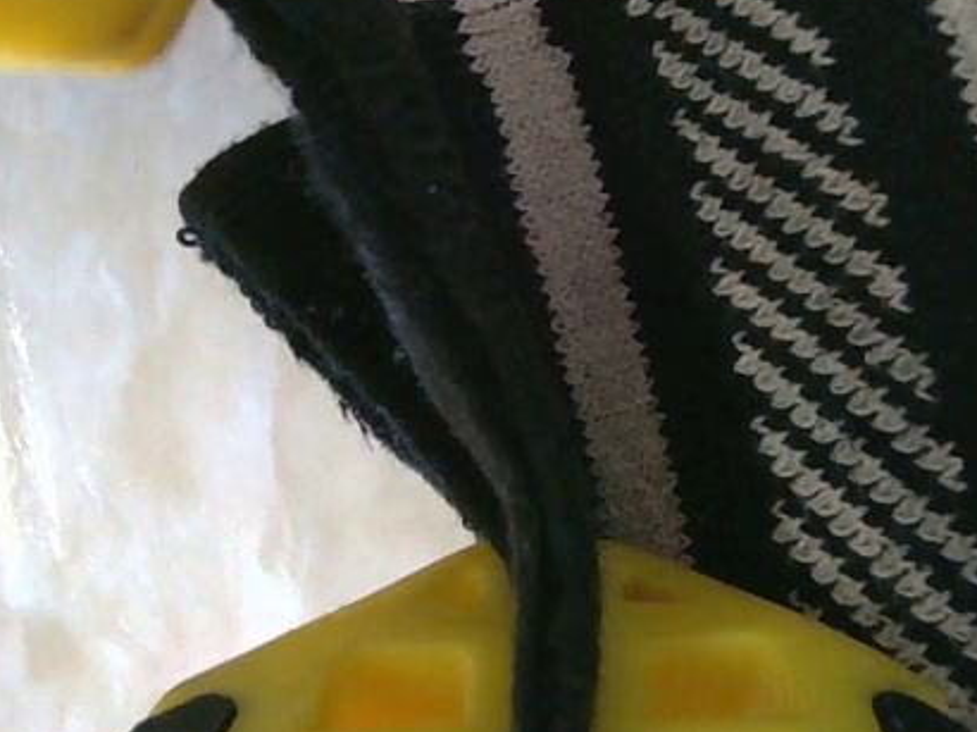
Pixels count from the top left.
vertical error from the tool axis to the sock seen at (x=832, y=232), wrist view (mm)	36 up
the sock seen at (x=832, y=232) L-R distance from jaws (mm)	27 to the right
